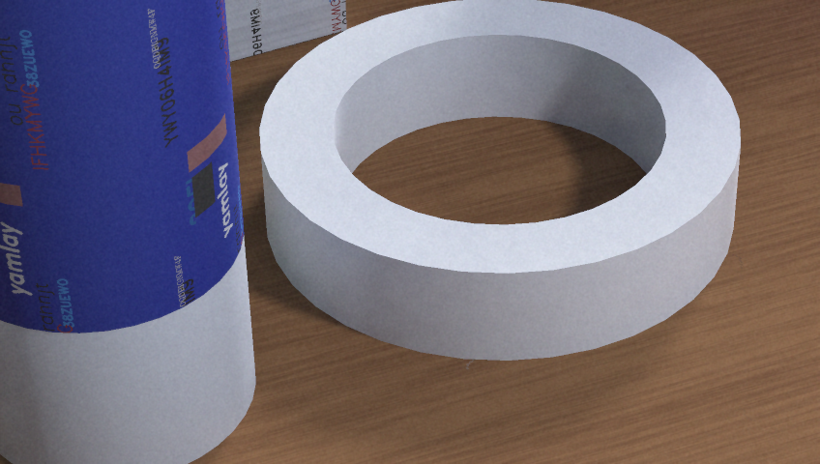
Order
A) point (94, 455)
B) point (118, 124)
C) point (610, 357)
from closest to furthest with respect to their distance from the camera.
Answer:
point (118, 124), point (94, 455), point (610, 357)

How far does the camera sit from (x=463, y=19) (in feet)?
1.774

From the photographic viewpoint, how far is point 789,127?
0.544 meters

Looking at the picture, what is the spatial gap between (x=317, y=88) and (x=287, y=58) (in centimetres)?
5.7

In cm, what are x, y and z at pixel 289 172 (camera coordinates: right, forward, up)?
(-2.7, 49.2, 1.3)

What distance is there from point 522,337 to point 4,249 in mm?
117

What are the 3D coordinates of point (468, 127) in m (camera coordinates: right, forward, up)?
(0.014, 0.546, 0.026)

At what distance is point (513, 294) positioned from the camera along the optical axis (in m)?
0.465

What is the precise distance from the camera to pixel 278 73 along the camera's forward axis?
567 mm

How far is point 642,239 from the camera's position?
18.49 inches

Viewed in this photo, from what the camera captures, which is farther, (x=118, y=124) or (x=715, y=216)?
(x=715, y=216)

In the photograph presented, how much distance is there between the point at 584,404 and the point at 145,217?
10.8cm

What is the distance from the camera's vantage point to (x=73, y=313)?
0.421 meters

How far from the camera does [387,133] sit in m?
0.540

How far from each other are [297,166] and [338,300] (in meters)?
0.032

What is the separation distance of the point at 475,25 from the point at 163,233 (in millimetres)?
146

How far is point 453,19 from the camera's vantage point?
0.541 metres

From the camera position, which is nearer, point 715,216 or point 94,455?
point 94,455

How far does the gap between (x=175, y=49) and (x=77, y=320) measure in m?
0.059

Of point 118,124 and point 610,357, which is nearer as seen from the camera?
point 118,124

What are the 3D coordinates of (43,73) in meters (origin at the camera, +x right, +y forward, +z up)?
(-0.064, 0.388, 0.028)

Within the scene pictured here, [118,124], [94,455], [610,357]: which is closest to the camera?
[118,124]

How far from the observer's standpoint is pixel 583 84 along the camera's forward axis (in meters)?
0.536
